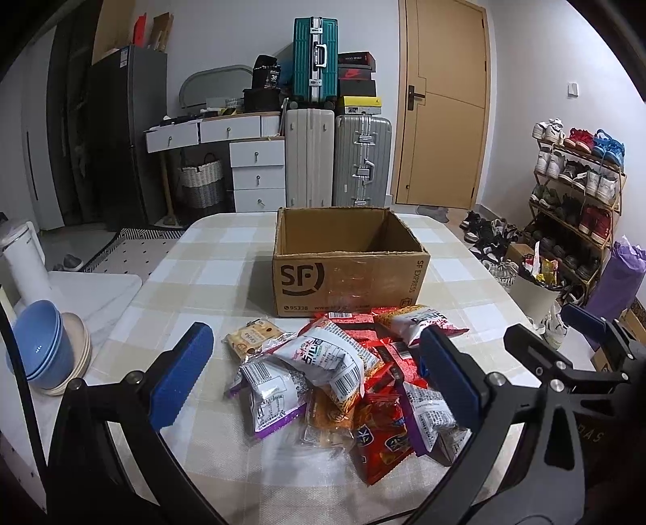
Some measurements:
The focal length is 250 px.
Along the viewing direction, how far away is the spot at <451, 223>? 2.233 m
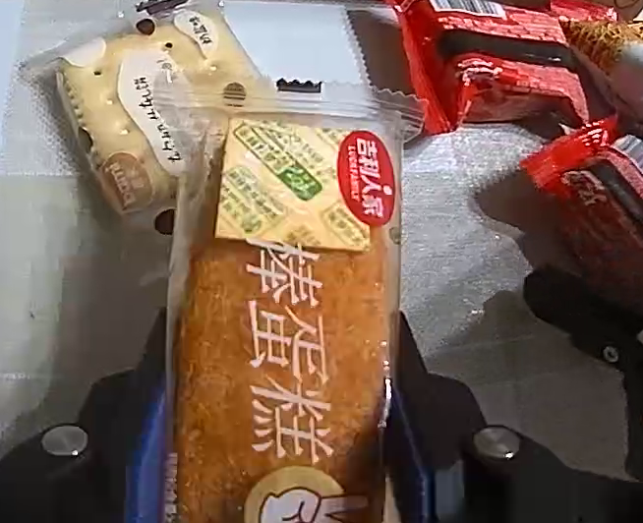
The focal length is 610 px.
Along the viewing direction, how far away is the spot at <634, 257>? 0.195 m
